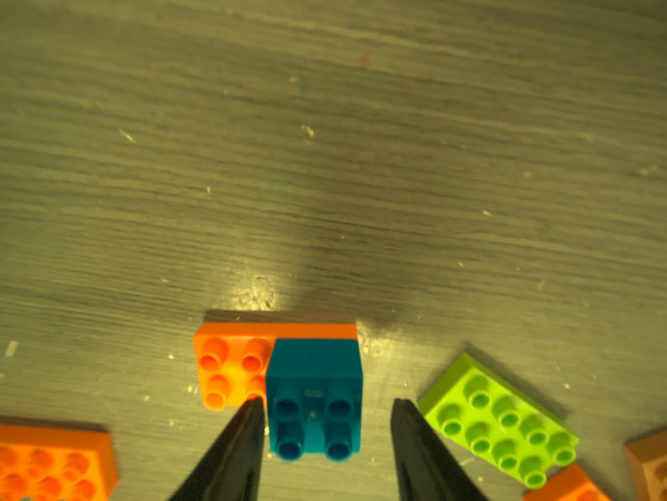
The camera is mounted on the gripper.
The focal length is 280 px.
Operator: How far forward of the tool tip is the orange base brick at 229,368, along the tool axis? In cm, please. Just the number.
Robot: 1.6
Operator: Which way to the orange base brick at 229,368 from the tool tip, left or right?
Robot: left
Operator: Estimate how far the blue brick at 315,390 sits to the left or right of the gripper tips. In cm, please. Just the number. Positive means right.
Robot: -0.7
